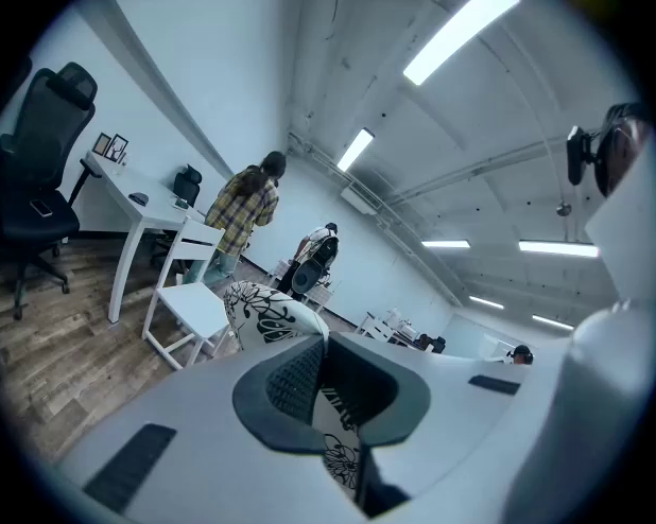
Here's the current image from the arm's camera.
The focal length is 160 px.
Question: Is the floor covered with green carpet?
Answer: No, the floor has a brown wood-plank look.

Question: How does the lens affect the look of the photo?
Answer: Wide, fisheye-like view with dark corners

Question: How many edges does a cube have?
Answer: Twelve edges

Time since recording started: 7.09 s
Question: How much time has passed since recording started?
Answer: 7.09 s

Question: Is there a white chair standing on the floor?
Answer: Yes, a white chair is standing on the floor.

Question: What's the camera depth reading for the cushion located at <266, 311>, in m?
Answer: It's roughly 0.110 meters from the lens.

Question: What's the length of the vector from the point at <278, 380> to the cushion located at <266, 311>, in m?
Answer: Around 0.056 meters, point to point.

